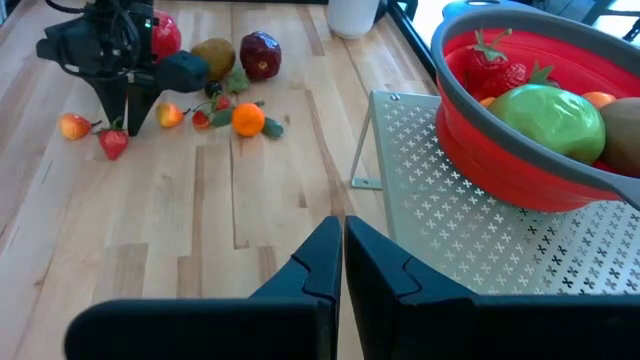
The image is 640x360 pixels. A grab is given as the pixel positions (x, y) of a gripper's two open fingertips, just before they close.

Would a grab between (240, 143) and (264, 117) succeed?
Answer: Yes

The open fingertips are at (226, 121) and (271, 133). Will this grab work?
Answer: Yes

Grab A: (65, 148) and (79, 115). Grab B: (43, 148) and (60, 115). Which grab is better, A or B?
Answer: A

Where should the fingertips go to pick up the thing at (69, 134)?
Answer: [[55, 129], [99, 128]]

